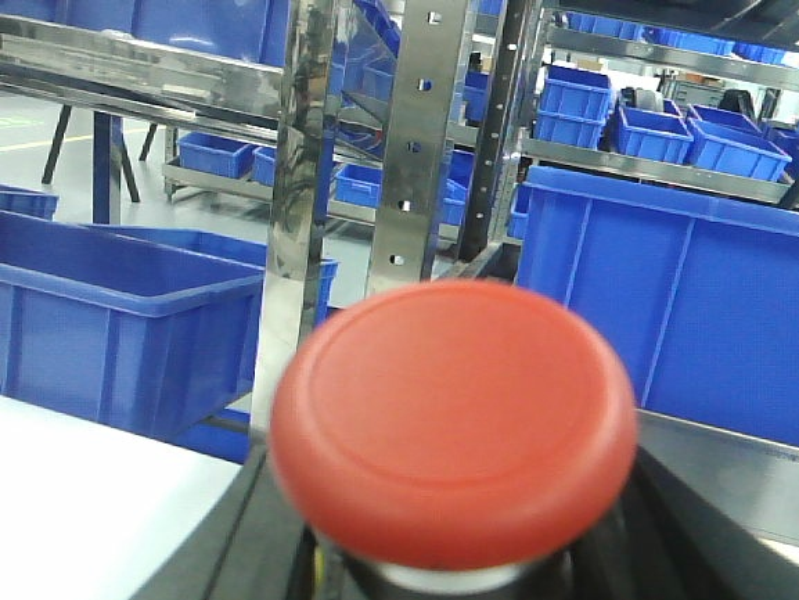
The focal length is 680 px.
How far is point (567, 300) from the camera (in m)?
0.468
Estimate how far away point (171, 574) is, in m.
0.083
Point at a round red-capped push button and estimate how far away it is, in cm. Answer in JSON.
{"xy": [453, 421], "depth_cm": 7.7}
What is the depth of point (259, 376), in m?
0.632
